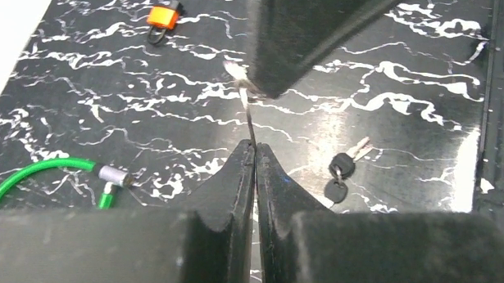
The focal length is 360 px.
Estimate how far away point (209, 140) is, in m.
0.445
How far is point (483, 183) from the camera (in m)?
0.342
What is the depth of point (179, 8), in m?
0.527
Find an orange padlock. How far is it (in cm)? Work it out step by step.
Location: (163, 15)
Endpoints: (151, 44), (168, 4)
Size in pixels = sqrt((168 - 151)^2 + (44 - 4)^2) = 43 px
Actual size ≈ 6.5 cm
Distance = focal length * actual size / size in pixels = 360 * 6.5 / 43 = 54.4 cm
